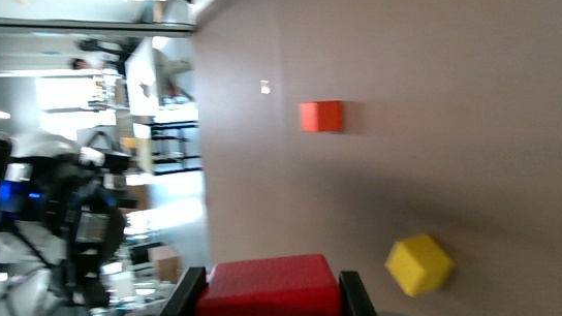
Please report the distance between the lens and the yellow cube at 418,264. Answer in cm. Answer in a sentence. From where the picture was taken, the yellow cube at 418,264 is about 45.9 centimetres away.
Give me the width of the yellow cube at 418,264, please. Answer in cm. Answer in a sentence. Measured across, the yellow cube at 418,264 comes to 6.9 centimetres.
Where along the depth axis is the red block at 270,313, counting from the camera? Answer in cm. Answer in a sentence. The camera sees the red block at 270,313 at a depth of 12.9 centimetres.
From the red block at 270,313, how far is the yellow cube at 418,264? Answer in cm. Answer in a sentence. Measured point to point, the red block at 270,313 and the yellow cube at 418,264 are 37.0 centimetres apart.
